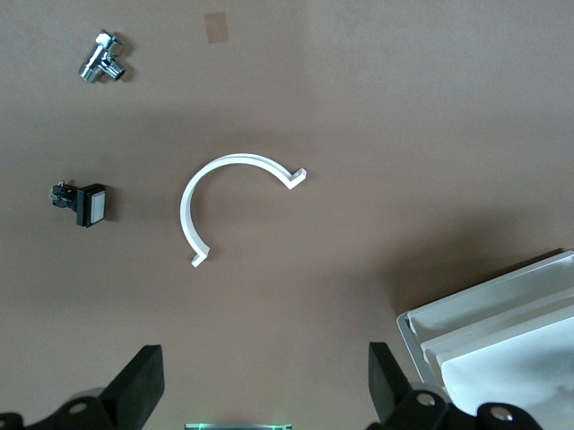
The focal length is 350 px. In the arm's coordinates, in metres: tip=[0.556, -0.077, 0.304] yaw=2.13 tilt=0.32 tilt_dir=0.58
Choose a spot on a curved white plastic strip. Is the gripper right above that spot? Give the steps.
Curved white plastic strip: at (262, 161)
Going straight down, the gripper lands at: (278, 177)
Error right in the image ~ -0.019 m
Error up in the image ~ 0.019 m
Image right, in the arm's axes = (cos(yaw), sin(yaw)) = (cos(2.13), sin(2.13)) = (-0.531, 0.848)
Image up, in the arm's axes = (-sin(yaw), cos(yaw)) = (-0.848, -0.531)
Move = error right * image right + error up * image up = -0.019 * (-0.531, 0.848) + 0.019 * (-0.848, -0.531) = (-0.006, -0.026) m
Target = tip + move = (0.556, -0.077) + (-0.006, -0.026) = (0.550, -0.103) m
Distance to move = sqrt((-0.006)**2 + (-0.026)**2) = 0.027 m
Lined up (within 0.02 m)? 0.027 >= 0.02, so no
